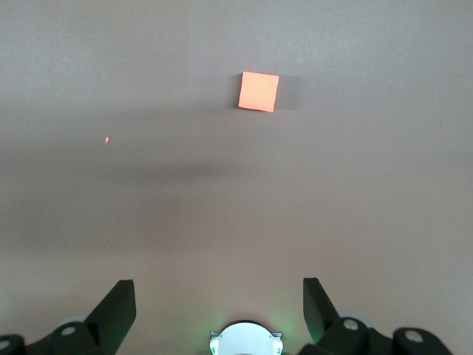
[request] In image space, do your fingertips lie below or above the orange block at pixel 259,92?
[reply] below
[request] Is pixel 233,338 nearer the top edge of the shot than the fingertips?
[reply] no
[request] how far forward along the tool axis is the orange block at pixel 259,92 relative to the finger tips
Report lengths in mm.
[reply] 341
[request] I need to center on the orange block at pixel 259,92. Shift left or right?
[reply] right
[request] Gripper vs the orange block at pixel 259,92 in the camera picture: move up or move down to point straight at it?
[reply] up
